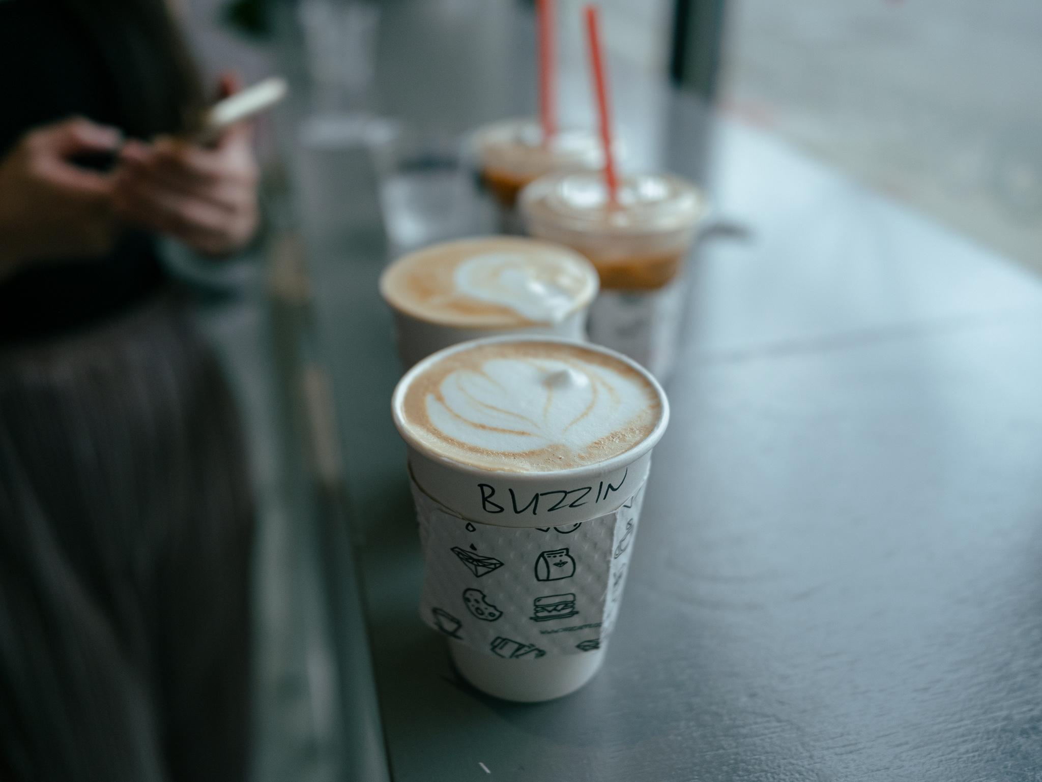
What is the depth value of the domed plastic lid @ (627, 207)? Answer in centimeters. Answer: approx. 60.0 cm
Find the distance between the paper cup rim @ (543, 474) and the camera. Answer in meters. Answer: approx. 0.363 m
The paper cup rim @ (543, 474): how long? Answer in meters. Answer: approx. 0.091 m
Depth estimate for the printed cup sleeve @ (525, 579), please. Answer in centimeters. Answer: approx. 38.5 cm
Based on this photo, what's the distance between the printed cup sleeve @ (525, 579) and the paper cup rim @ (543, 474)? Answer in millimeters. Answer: approx. 43 mm
